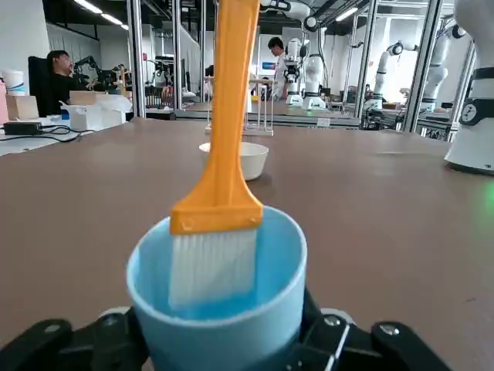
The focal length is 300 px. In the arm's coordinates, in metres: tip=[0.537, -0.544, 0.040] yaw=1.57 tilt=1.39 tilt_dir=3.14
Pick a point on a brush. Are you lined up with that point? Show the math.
Brush: pixel (222, 154)
Going straight down, the gripper lands at: (231, 354)
Offset right in the picture ≈ -0.003 m
Offset up in the picture ≈ -0.025 m, after correcting for the viewing angle (in raw pixels, the point is above the landing spot)
Picture right, in the arm's axes = (cos(yaw), sin(yaw)) = (cos(1.57), sin(1.57)) = (0.001, 1.000)
Picture up, in the arm's axes = (-sin(yaw), cos(yaw)) = (-1.000, 0.001)
Move = offset right · picture right + offset up · picture up = -0.003 · (0.001, 1.000) + (-0.025) · (-1.000, 0.001) = (0.025, -0.003) m
New position = tip + move = (0.537, -0.544) + (0.025, -0.003) = (0.562, -0.547) m
Length of the move = √(0.025² + (-0.003)²) = 0.025 m
Lined up (within 0.02 m)? 0.025 ≥ 0.02, so no
